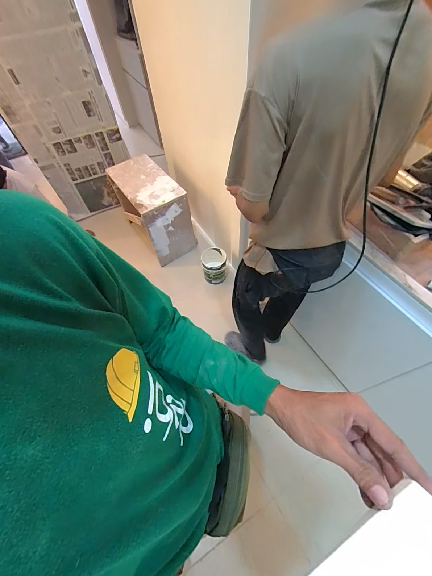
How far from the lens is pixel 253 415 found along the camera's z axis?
134.2cm

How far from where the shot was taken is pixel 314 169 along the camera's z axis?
0.539 meters

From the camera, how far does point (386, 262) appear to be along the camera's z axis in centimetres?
83.2

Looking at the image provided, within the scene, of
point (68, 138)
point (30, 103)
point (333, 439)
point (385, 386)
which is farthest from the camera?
point (68, 138)

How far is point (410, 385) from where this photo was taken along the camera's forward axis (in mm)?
1007

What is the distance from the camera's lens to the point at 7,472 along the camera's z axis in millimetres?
139

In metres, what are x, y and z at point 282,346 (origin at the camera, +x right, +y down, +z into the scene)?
(0.404, 0.358, 1.524)

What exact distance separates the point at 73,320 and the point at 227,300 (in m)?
1.703

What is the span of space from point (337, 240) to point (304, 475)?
43.88 inches

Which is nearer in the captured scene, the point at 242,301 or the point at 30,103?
the point at 242,301

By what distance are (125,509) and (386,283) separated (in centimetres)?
91.9

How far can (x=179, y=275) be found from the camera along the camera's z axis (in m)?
1.968

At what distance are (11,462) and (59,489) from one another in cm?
4.4

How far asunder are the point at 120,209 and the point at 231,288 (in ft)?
4.117

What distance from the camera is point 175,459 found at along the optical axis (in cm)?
31.8

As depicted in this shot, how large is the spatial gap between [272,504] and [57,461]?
1.360m

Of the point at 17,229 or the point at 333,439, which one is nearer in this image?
the point at 17,229

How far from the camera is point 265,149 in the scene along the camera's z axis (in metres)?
0.521

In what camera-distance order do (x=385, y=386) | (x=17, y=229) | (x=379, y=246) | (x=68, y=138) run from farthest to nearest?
(x=68, y=138) → (x=385, y=386) → (x=379, y=246) → (x=17, y=229)

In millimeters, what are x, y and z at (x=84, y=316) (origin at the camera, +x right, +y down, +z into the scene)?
(-110, 24, 208)

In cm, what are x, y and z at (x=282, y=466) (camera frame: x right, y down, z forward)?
(32.6, 87.8, 122.3)

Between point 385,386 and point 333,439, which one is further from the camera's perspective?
point 385,386

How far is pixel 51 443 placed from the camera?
0.160 metres
